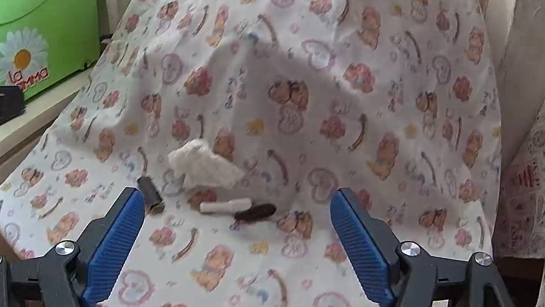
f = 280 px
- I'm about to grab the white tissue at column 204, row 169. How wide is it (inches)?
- About 2.4 in.
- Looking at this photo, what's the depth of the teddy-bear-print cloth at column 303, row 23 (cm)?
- Maybe 26.0 cm.
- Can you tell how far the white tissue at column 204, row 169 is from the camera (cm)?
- Depth: 27.9 cm.
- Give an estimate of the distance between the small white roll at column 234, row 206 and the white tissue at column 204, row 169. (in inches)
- Just about 1.9 in.
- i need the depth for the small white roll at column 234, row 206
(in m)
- Looks like 0.272 m.
